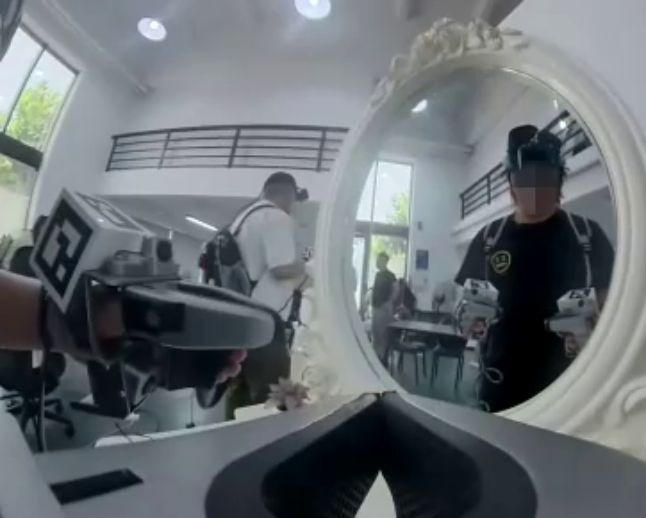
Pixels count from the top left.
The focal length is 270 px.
Q1. Who is nearer to the camera, the point at column 548, row 93 or the point at column 259, row 68?
(A) the point at column 548, row 93 (B) the point at column 259, row 68
A1. (A)

Q2. How far is the point at column 197, row 288 from me, looking through this camera?
(A) 1.07m (B) 0.11m (C) 0.23m (D) 0.49m
A2. (C)

Q3. What is the direct line distance between the point at column 197, row 288 and the point at column 166, row 61?
(A) 4.13m (B) 5.93m
A3. (B)

Q4. what is distance of the point at column 166, row 61 to the camera
(A) 12.16m (B) 4.12m (C) 20.90m (D) 7.07m
A4. (B)

Q5. How far back from the lens is the point at column 186, row 120?
(A) 14.78m (B) 4.26m (C) 27.53m (D) 7.94m
A5. (B)

Q6. What's the depth of the point at column 350, row 116 in this frame?
(A) 3.93m (B) 6.44m
A6. (A)

Q7. how far away is the point at column 193, row 104 from the camera in this shot
(A) 4.29m (B) 1.70m (C) 2.70m (D) 1.07m
A7. (A)

Q8. How much distance lies between the point at column 548, row 93 and the point at column 350, row 116, point to point?
(A) 2.48m (B) 4.15m
A8. (B)

